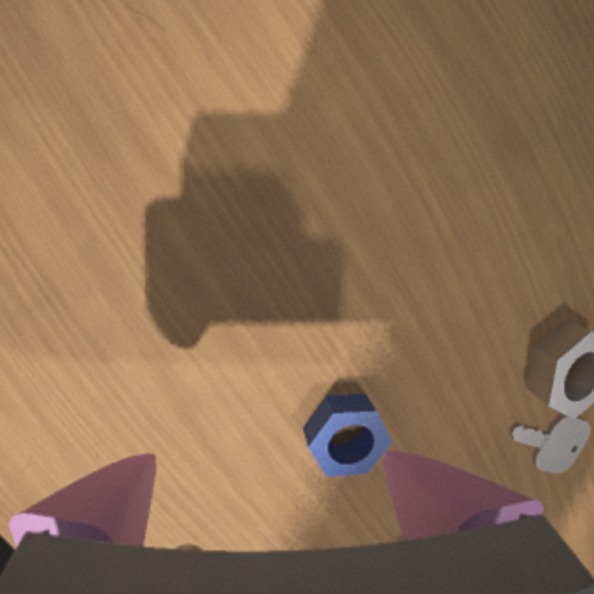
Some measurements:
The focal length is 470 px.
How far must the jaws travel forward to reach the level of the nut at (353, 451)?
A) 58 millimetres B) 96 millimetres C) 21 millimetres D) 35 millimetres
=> D
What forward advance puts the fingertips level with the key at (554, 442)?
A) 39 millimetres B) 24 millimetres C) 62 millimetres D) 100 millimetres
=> A
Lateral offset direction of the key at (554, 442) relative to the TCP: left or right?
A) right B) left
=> A
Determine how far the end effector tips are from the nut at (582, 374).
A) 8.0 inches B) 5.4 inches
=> B
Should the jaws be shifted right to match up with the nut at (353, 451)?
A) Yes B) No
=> A
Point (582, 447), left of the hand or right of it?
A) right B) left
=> A
